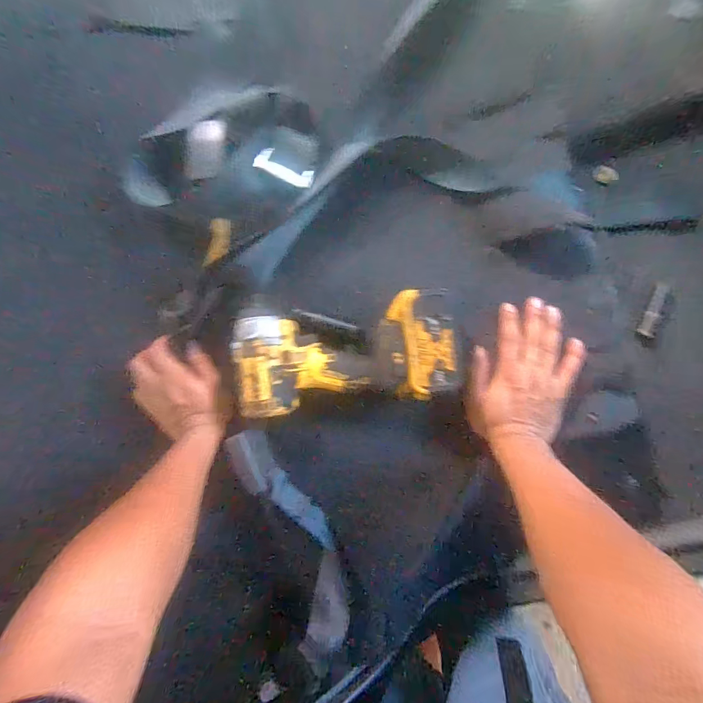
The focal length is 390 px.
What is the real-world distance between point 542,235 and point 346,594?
0.47m

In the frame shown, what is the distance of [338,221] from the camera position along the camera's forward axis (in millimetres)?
451

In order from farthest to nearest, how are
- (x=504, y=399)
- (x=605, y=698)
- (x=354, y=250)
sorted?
(x=354, y=250), (x=504, y=399), (x=605, y=698)

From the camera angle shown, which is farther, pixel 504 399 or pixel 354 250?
pixel 354 250

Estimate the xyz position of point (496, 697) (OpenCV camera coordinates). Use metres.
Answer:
(0.184, 0.438, 0.489)

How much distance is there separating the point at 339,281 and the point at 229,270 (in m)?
0.13

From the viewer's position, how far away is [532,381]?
0.42 meters

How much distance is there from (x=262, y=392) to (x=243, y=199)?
0.22m

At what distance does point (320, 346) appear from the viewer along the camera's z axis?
0.43 meters

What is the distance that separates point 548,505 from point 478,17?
0.49m

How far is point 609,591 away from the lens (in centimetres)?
23.4

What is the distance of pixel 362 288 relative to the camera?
1.536 ft

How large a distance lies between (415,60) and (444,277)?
0.781 feet

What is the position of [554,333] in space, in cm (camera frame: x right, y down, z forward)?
(22.4, -2.0, 42.6)

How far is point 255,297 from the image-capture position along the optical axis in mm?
447

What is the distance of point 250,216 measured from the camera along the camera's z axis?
444 mm

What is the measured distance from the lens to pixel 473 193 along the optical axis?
1.438 ft

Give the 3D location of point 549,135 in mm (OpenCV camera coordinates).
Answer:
(216, -235, 420)

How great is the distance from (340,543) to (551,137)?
20.62 inches

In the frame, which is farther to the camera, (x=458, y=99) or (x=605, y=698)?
(x=458, y=99)

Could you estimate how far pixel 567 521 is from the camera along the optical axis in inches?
11.15

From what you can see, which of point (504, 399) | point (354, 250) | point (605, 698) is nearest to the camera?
point (605, 698)

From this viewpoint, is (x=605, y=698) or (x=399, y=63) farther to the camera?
(x=399, y=63)
